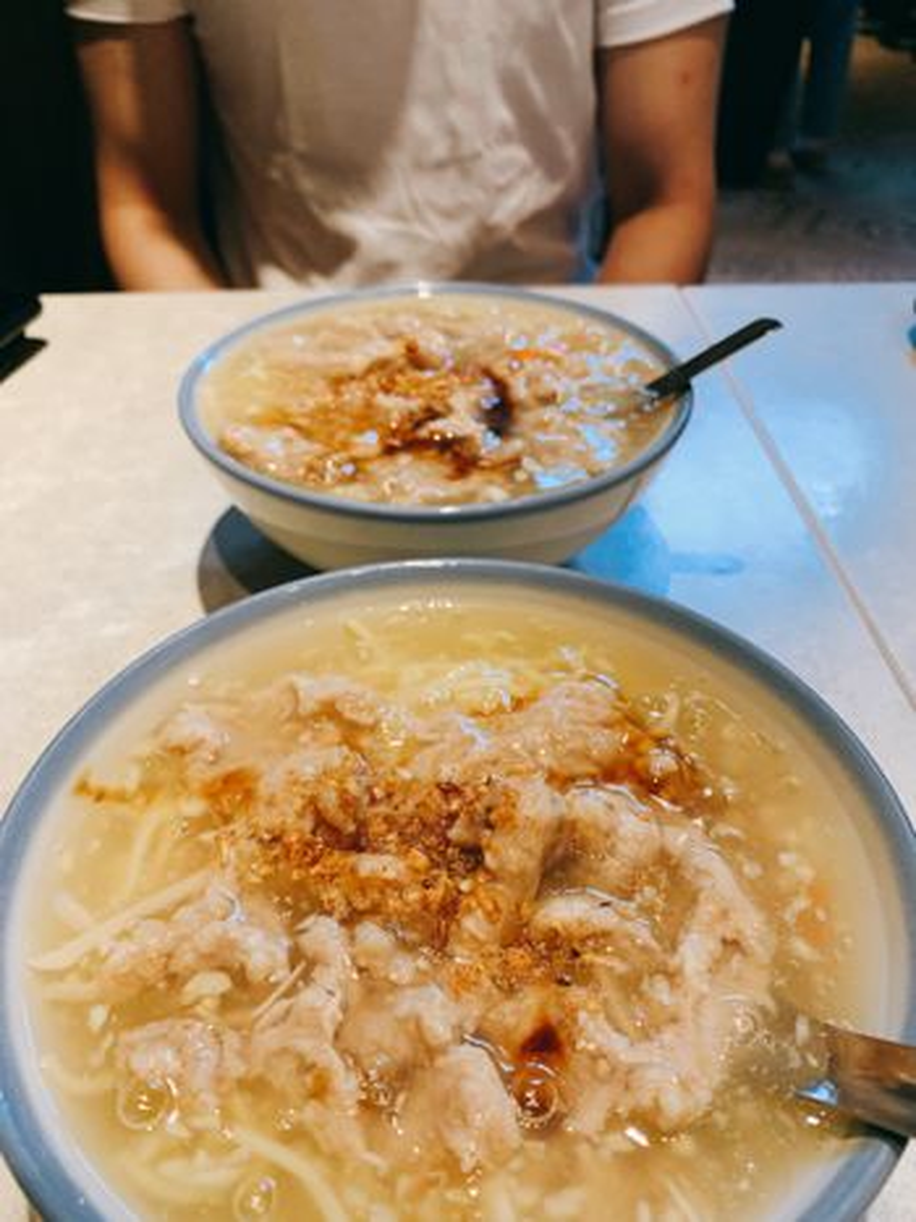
For this image, determine the depth of the bowl of thick soup at 430,422. Answer: 656 millimetres.
Measure longest side of the bowl of thick soup at 430,422. Answer: 203 millimetres.
Depth of the large white bowl at 414,524 from the viewer? Answer: 570 millimetres.
